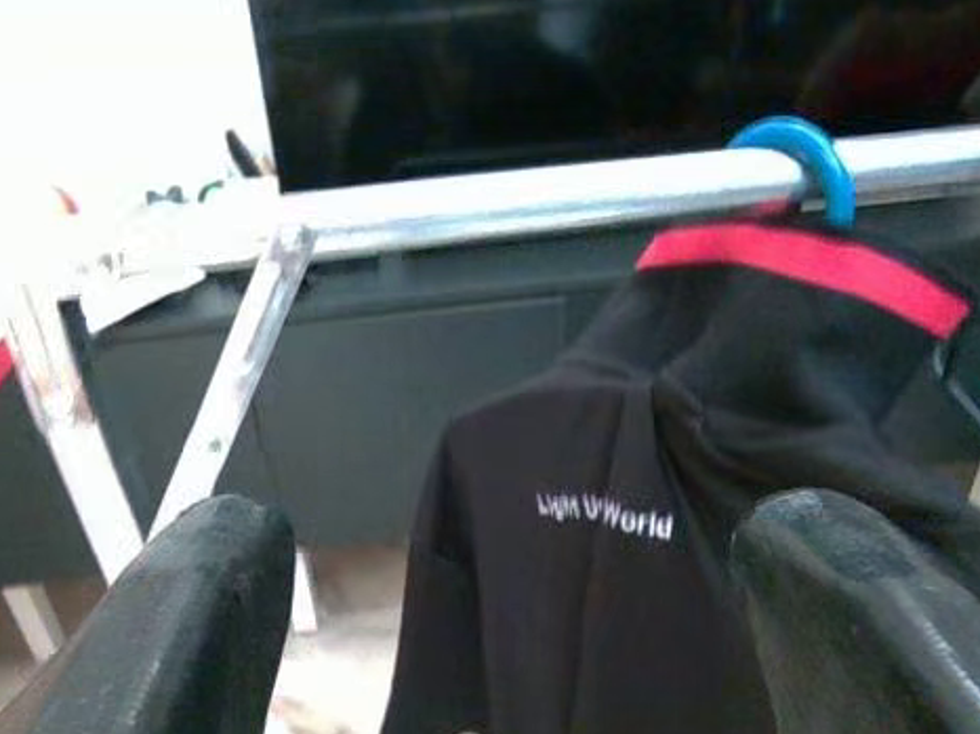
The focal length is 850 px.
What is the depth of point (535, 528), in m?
0.456
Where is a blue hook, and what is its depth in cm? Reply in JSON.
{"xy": [795, 137], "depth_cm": 27.6}
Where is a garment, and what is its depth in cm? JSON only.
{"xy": [575, 631], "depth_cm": 46.3}
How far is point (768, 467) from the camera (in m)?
0.314
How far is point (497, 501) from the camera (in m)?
0.471
